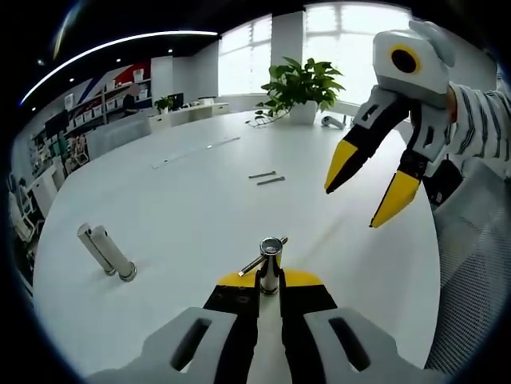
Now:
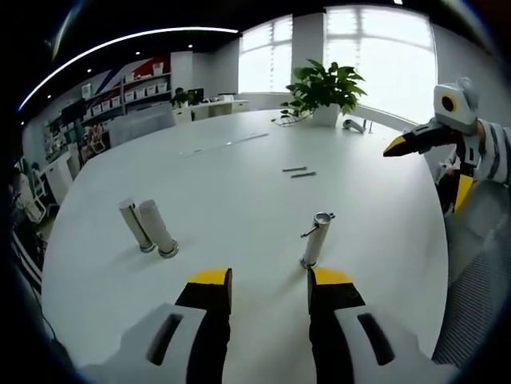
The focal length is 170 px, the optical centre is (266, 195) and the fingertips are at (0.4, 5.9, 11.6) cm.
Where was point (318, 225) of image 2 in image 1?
[265, 255]
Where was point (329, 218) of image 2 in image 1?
[280, 244]
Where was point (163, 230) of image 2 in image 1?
[118, 254]
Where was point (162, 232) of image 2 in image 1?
[118, 257]
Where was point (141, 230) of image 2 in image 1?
[101, 254]
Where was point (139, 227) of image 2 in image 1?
[98, 252]
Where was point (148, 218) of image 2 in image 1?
[103, 243]
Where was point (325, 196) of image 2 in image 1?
[296, 202]
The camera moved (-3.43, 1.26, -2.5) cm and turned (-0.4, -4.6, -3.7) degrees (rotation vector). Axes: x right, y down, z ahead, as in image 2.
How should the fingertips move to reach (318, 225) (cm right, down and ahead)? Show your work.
Match in image 1: (265, 255)
Lens distortion: small
Without the rotation = (265, 255) rotated by (0.4, 4.6, 3.7) degrees = (275, 254)
Disparity in x = 275 - 318 = -43 px
Pixels from centre = 275 - 266 = 9 px
Depth = (focal length * move right - pixels from centre * move ahead) / disparity = (170 * (-3.43) - 9 * (-2.5)) / (-43) = (-583.1 - (-22.5)) / (-43) = -560.6 / (-43) = 13.0 cm
Right of the camera = (x - centre x) * depth / focal length = (318 - 266) * 13.0 / 170 = 4.0 cm
Down from the camera = (y - centre y) * depth / focal length = (225 - 195) * 13.0 / 170 = 2.3 cm
From the fingertips = (right, down, depth) - fingertips = (4.0, 2.3, 13.0) - (0.4, 5.9, 11.6) = (3.6, -3.6, 1.4) cm
Is that point where the fingertips would close? no
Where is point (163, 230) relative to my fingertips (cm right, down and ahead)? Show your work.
Match in image 1: (118, 254)
Lens distortion: too large to triangulate
Estimated depth: about 14.5 cm
Right of the camera: about -10.4 cm
Down from the camera: about 3.4 cm
From the fingertips = (right, down, depth) - fingertips = (-10.4, 3.4, 14.5) - (0.4, 5.9, 11.6) = (-10.8, -2.5, 2.9) cm
Is that point where the fingertips would close? no
